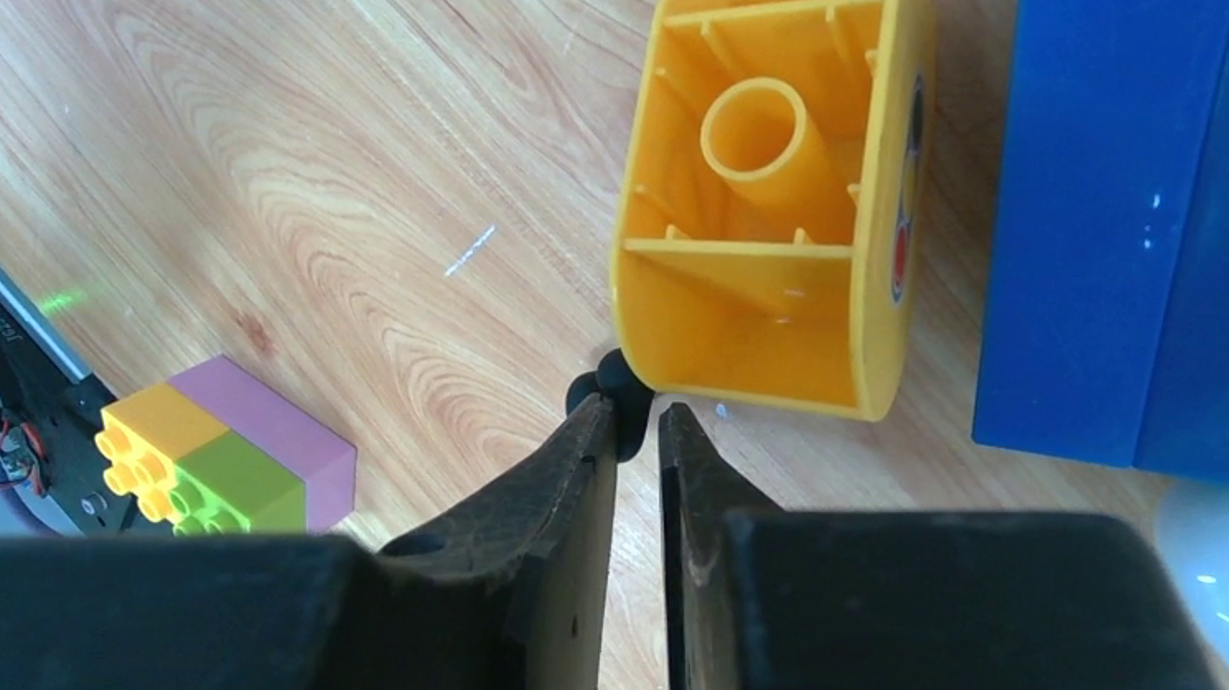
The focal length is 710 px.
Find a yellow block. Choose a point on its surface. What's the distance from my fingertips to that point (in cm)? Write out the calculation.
Where the fingertips would meet: pixel (636, 409), depth ≈ 14.9 cm
Yellow block: pixel (160, 427), depth ≈ 21.2 cm
Forward = object depth − fingertip depth = 21.2 − 14.9 = 6.3 cm
Right of the fingertips ≈ -14.7 cm
Down from the fingertips ≈ 1.3 cm
Total distance = √(forward² + right² + down²) = √(6.3² + (-14.7)² + 1.3²) = 16.0 cm
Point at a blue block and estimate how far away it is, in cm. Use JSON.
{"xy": [1178, 335], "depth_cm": 8.1}
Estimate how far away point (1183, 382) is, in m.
0.083
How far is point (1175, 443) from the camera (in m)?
0.086
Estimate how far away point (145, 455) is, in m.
0.208
